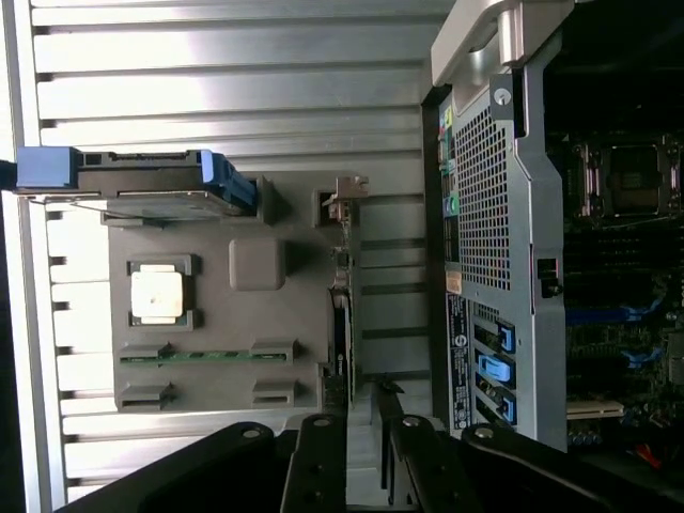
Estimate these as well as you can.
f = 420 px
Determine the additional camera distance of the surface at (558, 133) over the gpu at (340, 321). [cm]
6.3
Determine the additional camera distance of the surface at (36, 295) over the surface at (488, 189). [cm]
10.7
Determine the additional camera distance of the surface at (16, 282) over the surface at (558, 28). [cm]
15.1
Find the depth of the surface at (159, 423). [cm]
37.6
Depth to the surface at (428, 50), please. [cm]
36.9
